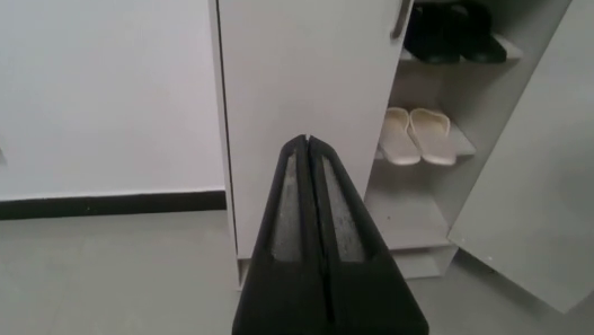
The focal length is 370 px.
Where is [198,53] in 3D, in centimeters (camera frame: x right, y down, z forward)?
(-19.5, -22.5, 72.1)

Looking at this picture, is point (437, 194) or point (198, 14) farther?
point (437, 194)

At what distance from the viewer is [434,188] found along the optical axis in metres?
0.901

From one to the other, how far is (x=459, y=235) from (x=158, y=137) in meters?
0.692

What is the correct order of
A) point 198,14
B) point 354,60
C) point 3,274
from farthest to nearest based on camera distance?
point 3,274 > point 198,14 > point 354,60

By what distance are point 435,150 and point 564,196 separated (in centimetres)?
20.8

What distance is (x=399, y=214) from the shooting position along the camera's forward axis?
2.853 ft

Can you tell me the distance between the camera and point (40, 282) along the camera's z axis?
826mm

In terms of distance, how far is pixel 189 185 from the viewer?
94.5cm

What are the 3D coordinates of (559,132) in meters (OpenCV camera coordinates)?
(0.397, -0.053, 0.581)

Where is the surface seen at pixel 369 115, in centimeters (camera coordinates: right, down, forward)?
(10.6, -7.7, 55.6)

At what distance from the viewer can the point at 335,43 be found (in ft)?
1.537

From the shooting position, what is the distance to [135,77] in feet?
2.404

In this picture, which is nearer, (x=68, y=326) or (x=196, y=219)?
(x=68, y=326)

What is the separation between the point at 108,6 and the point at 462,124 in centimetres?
71.7

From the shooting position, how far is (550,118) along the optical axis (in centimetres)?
58.1

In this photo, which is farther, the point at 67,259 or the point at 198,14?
the point at 67,259

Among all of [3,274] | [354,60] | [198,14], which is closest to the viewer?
[354,60]

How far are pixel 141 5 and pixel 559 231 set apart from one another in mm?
828

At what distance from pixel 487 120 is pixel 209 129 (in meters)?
0.570

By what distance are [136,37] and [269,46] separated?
0.367m

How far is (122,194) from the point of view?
92.7 centimetres

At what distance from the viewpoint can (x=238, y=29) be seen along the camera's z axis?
1.418 feet
